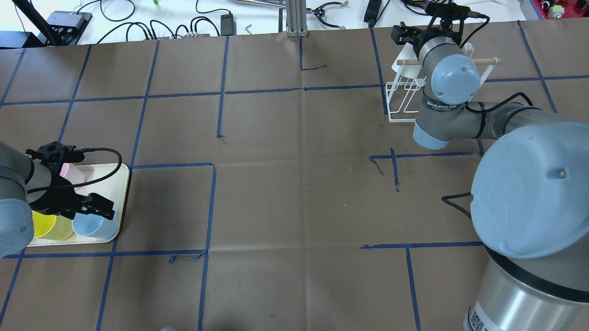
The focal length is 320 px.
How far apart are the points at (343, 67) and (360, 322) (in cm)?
71.8
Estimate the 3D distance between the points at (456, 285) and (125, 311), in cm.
76.6
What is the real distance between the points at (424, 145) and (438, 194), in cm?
22.0
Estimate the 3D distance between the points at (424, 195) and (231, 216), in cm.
50.0
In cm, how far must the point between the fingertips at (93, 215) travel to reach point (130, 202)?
14.6
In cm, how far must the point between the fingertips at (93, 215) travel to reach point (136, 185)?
16.9
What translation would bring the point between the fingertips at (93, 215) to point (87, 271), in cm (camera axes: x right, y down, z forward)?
-6.1, 14.9, 7.5
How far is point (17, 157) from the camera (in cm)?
50.4
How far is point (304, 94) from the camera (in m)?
0.978
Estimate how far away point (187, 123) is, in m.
0.956
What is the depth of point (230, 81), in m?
1.004
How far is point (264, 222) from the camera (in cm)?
81.8
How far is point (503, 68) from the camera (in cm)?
97.4
